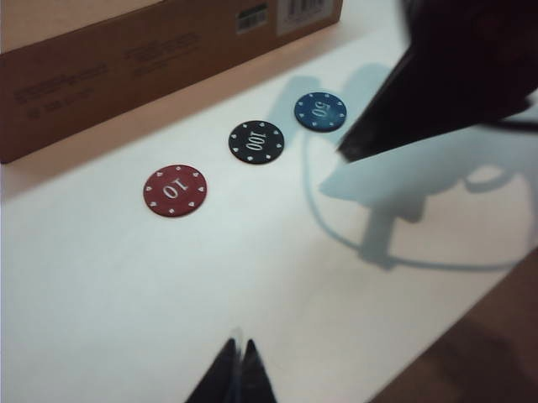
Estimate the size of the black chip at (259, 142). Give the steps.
Physical size: about 3.8 cm
Edges: (229, 142), (284, 142)
Size in the image = 284 - 229 = 55 px
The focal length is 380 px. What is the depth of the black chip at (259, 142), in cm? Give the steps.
Distance = focal length * physical size / size in the image = 380 * 3.8 / 55 = 26.3 cm
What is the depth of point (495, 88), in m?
0.15
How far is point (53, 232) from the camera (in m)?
0.22
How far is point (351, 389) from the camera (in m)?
0.18
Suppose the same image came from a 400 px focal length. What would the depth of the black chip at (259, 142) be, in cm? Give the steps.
Distance = focal length * physical size / size in the image = 400 * 3.8 / 55 = 27.6 cm
